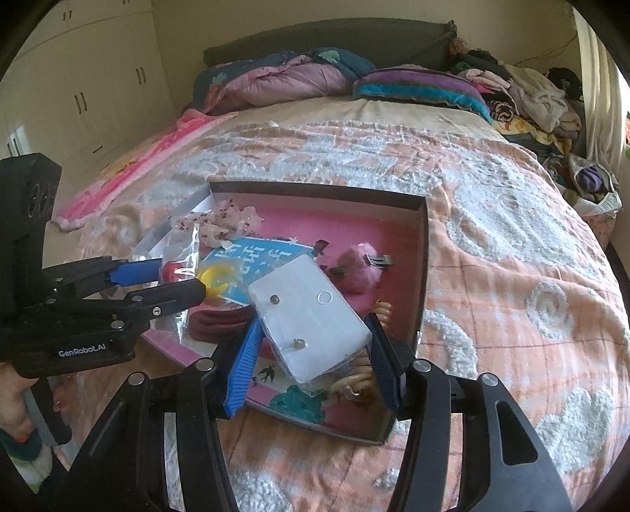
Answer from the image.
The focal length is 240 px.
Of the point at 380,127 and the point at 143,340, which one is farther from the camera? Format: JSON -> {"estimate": "point at 380,127"}
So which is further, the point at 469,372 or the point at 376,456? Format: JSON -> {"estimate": "point at 469,372"}
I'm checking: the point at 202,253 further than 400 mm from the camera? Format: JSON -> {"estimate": false}
